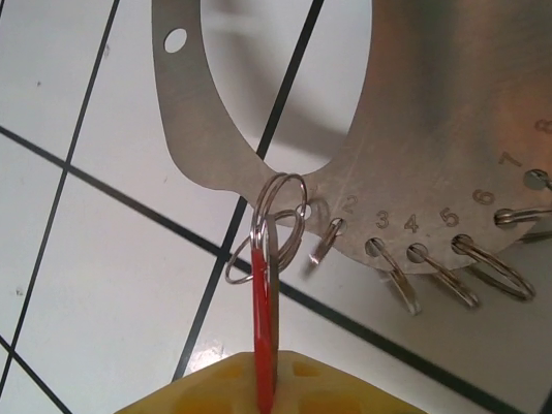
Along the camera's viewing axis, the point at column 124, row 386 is 158 millimetres out.
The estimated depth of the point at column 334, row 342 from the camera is 120 millimetres.
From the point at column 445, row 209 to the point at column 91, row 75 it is 163 millimetres.
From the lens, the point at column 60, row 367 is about 178 millimetres away.
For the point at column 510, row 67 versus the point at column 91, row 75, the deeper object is the point at column 91, row 75.
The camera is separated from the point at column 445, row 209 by 101 millimetres.
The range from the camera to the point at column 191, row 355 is 144 millimetres.
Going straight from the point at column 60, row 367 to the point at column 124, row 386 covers 42 millimetres.
